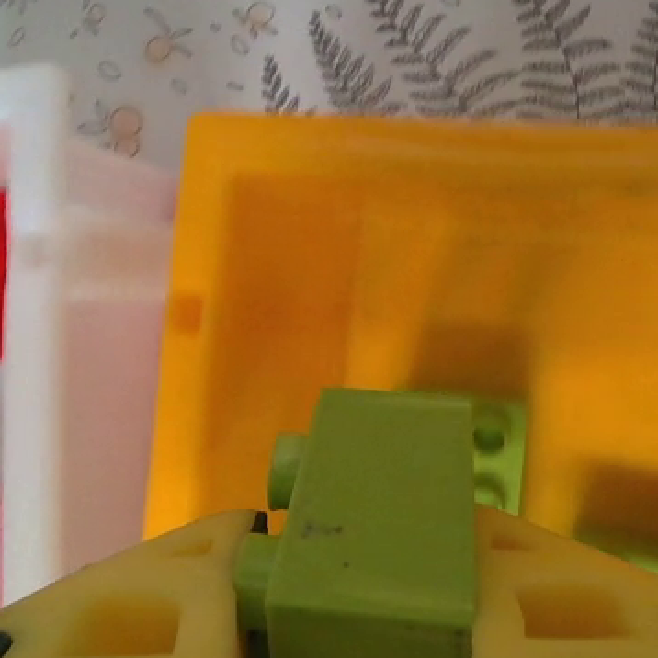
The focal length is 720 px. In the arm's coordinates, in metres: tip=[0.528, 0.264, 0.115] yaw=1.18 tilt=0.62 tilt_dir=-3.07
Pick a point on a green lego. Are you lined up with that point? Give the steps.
Green lego: pixel (372, 541)
Where the gripper would land, going straight down: (456, 452)
Error right in the image: about 0.009 m, ignoring height (the point only appears left of the landing spot because of the viewpoint)
Error up in the image: about 0.007 m, ignoring height (the point only appears below the landing spot because of the viewpoint)
Image right, in the arm's axes = (cos(yaw), sin(yaw)) = (cos(1.18), sin(1.18)) = (0.381, 0.925)
Image up, in the arm's axes = (-sin(yaw), cos(yaw)) = (-0.925, 0.381)
Move = error right * image right + error up * image up = 0.009 * (0.381, 0.925) + 0.007 * (-0.925, 0.381) = (-0.003, 0.011) m
Target = tip + move = (0.528, 0.264) + (-0.003, 0.011) = (0.525, 0.275) m
Length of the move = sqrt((-0.003)^2 + 0.011^2) = 0.011 m
Lined up (within 0.02 m)? 0.011 < 0.02, so yes
